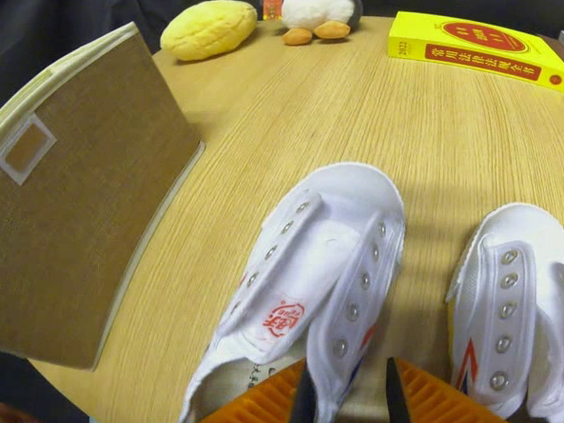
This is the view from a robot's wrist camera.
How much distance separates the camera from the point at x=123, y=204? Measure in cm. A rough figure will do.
Maybe 23 centimeters.

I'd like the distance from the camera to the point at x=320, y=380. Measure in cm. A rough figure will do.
The depth is 11 centimeters.

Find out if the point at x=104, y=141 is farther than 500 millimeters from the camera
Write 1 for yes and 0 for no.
0

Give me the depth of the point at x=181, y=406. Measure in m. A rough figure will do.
It's roughly 0.17 meters from the lens.

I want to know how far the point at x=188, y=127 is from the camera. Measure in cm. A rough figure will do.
Somewhere near 28 centimeters.

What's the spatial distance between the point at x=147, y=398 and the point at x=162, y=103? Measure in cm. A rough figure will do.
About 26 centimeters, straight-line.

